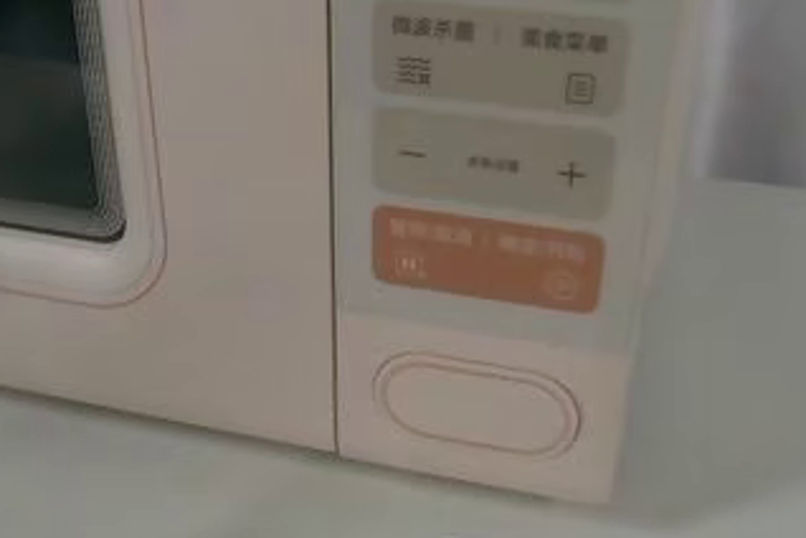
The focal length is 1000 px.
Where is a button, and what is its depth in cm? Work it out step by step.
Location: (442, 397)
Edge pixels: (375, 387), (580, 423)
Span in pixels = sqrt((580 - 375)**2 + (423 - 387)**2) = 208 px
Real span ~ 5.7 cm
Depth = focal length * real span / span in pixels = 1000 * 5.7 / 208 = 27.4 cm
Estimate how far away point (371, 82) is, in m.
0.238
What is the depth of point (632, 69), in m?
0.222
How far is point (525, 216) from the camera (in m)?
0.244
